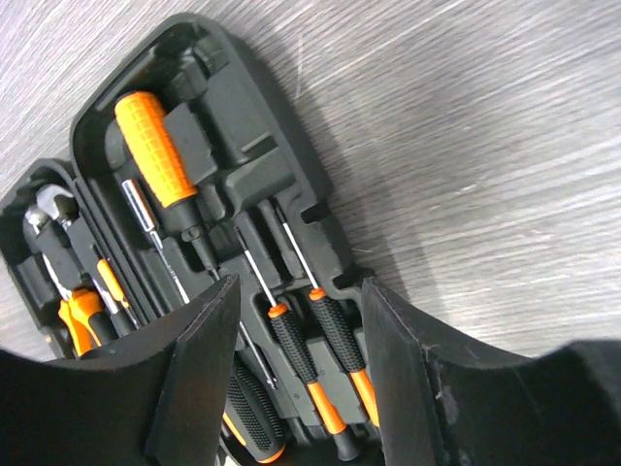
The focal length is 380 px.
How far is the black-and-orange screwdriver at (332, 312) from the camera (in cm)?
19.0
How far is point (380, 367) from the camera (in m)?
0.110
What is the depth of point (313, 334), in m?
0.200
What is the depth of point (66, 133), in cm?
28.1
